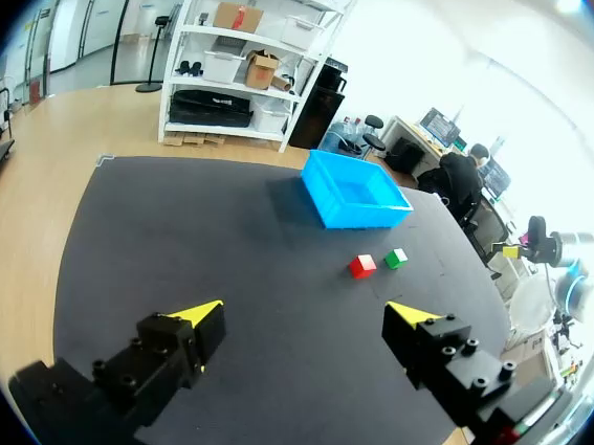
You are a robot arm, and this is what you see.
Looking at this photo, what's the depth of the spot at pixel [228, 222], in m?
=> 0.341
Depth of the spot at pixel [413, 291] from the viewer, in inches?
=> 15.4
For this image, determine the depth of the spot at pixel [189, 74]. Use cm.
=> 120.7
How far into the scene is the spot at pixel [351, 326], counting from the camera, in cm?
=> 29.6
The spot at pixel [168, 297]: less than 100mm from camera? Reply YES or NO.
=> NO.
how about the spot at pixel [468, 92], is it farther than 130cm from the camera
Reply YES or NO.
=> YES.
